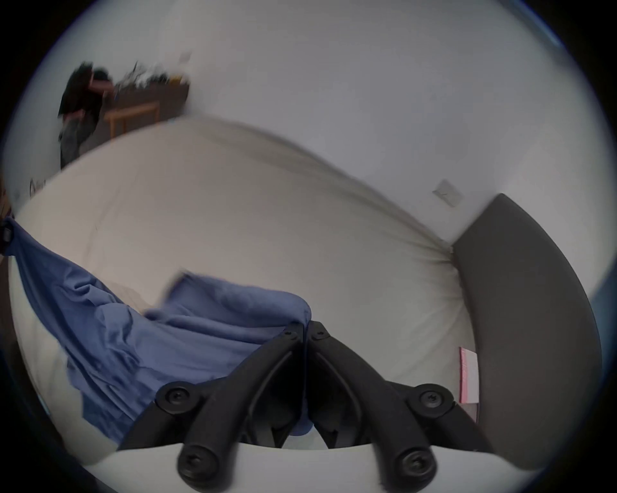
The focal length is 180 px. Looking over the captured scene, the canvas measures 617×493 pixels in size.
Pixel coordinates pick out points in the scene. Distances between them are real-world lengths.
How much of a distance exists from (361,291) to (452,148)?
0.89 metres

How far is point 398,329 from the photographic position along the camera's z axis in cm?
41.0

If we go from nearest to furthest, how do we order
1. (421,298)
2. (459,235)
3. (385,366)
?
(385,366) → (421,298) → (459,235)

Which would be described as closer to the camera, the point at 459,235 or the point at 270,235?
the point at 270,235

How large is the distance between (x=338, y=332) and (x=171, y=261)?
38.5cm

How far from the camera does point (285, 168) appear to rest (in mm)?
751

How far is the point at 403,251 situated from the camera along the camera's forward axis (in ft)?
2.18

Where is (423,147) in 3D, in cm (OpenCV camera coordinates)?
(58.9, -51.1, 72.9)

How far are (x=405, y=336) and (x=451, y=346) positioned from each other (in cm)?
23.7

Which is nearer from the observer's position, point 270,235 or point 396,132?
point 270,235

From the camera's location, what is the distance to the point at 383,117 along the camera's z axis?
0.72 m

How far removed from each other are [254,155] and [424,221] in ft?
3.29

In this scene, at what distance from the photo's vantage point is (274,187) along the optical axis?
615mm

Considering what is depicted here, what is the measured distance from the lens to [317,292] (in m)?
0.40

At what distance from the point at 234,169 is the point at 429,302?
853mm

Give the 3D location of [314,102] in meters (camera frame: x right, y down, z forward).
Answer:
(0.032, -0.776, 0.784)

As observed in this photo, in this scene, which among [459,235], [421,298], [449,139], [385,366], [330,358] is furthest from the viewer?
[459,235]

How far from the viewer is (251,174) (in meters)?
0.63

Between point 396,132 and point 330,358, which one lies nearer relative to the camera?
point 330,358

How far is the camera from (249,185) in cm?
57.7

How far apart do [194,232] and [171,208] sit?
12.1cm

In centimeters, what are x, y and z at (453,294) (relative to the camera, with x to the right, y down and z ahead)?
(63.5, 21.1, 61.9)

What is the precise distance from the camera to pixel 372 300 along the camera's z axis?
1.459 ft
